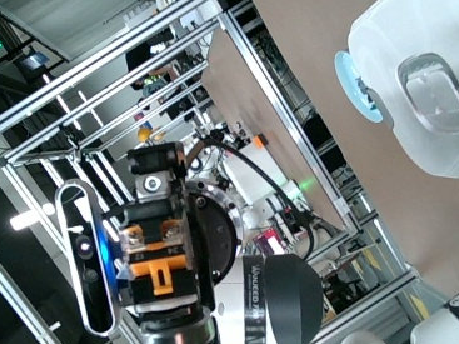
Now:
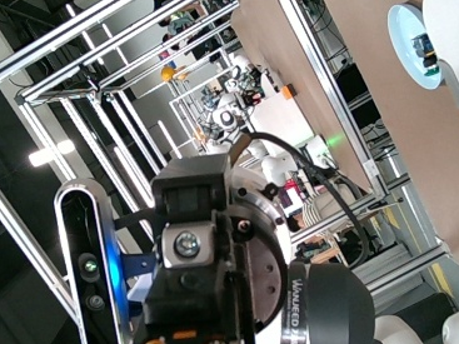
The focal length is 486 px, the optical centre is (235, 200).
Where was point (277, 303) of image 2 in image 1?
[230, 258]
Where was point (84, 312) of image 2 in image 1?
[83, 284]
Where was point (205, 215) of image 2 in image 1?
[163, 168]
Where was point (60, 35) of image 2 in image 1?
[36, 100]
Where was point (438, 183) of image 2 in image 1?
[399, 210]
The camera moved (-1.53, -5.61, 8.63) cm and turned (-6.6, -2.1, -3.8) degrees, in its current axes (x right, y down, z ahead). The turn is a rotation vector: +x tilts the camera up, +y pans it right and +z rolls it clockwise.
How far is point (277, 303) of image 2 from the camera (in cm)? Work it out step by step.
Same point in image 1: (230, 258)
Lens distortion: small
With the camera's turn undone = (230, 258) rotated by (6.6, 2.1, 3.8) degrees = (246, 202)
Parallax in y = 202 - 303 = -101 px
Pixels from centre = 202 - 200 = 2 px
Depth = (focal length · move down - pixels from centre · move ahead) / parallax = (486 · (-5.61) - 2 · 8.63) / (-101) = (-2726.46 - 17.26) / (-101) = -2743.72 / (-101) = 27.2 cm
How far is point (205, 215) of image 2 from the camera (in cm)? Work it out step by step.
Same point in image 1: (163, 168)
Lens distortion: small
With the camera's turn undone = (163, 168) rotated by (6.6, 2.1, 3.8) degrees = (184, 107)
Parallax in y = 107 - 215 = -108 px
Pixels from centre = 107 - 200 = -93 px
Depth = (focal length · move down - pixels from centre · move ahead) / parallax = (486 · (-5.61) - (-93) · 8.63) / (-108) = (-2726.46 - (-802.59)) / (-108) = -1923.87 / (-108) = 17.8 cm
